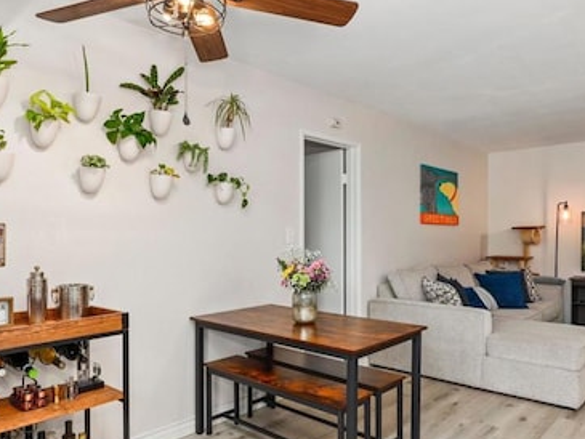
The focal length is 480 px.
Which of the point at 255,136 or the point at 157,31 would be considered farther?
the point at 255,136

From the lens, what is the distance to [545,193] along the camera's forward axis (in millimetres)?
6551

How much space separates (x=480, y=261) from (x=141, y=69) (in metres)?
5.26

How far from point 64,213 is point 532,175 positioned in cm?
610

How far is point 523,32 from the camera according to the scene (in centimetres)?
298

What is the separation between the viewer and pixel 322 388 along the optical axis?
251 cm

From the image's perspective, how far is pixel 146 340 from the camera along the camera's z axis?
2696 millimetres

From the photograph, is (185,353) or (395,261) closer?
(185,353)

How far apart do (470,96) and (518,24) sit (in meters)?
1.42

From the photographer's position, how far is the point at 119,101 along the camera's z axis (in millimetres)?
2631

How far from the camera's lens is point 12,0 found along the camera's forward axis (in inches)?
87.9

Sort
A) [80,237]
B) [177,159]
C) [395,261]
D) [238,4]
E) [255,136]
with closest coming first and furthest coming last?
[238,4], [80,237], [177,159], [255,136], [395,261]

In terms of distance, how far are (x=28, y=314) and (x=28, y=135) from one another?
0.85 metres

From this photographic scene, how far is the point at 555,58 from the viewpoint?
11.2 ft

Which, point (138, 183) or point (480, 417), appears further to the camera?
point (480, 417)

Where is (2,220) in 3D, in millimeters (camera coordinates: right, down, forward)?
(-1344, 5, 2145)

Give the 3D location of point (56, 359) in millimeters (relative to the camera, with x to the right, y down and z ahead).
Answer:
(-1056, 628, 2066)

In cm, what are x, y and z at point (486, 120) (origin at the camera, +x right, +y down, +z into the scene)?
(196, -99, 512)

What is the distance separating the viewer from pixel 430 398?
3.72m

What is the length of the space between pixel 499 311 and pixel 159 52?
13.8 ft

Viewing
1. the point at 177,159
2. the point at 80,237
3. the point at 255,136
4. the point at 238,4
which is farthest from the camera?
the point at 255,136

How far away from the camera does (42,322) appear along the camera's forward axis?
1.93 meters

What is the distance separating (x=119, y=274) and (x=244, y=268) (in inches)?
38.5
